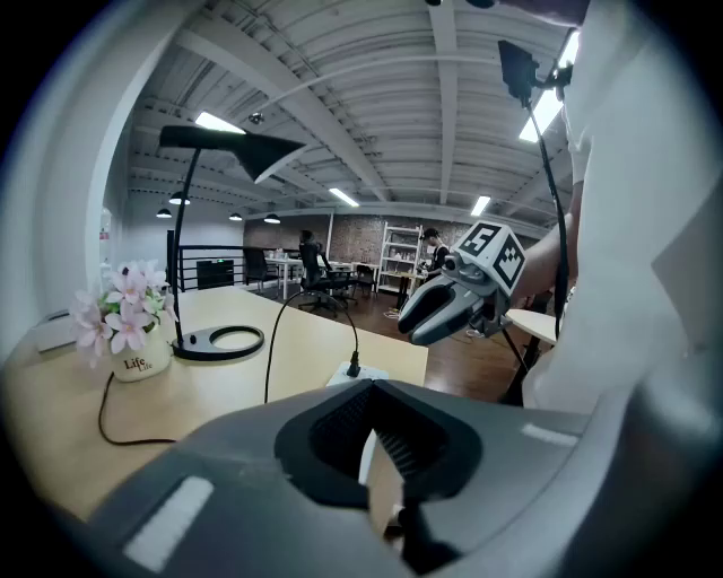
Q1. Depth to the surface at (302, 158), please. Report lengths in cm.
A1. 283.3 centimeters.

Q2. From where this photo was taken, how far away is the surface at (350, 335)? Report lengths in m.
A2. 0.473 meters.

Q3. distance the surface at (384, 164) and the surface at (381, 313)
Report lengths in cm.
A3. 293.3 centimeters.

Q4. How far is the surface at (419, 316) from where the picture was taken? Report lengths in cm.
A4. 24.5 centimeters.

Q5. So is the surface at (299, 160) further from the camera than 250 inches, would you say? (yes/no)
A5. No.

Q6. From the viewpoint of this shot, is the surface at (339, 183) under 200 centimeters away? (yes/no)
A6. No.

